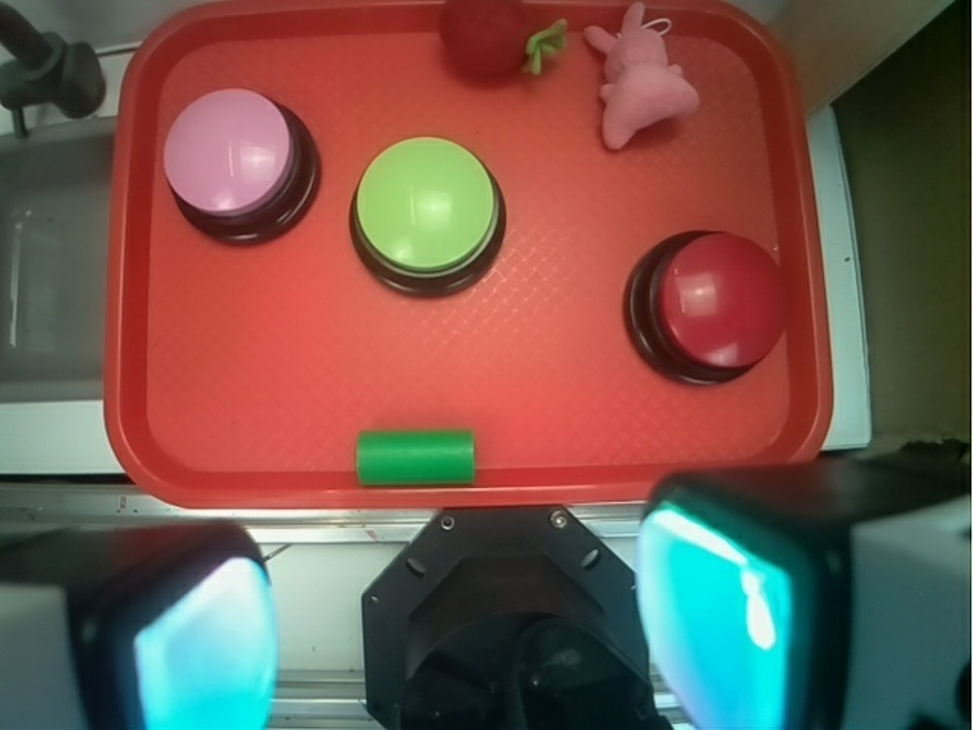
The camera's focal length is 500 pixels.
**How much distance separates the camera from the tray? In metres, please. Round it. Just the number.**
0.27

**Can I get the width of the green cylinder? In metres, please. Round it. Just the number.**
0.03

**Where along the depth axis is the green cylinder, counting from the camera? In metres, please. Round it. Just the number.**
0.26

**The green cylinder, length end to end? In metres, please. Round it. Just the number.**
0.06

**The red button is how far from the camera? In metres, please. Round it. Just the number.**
0.26

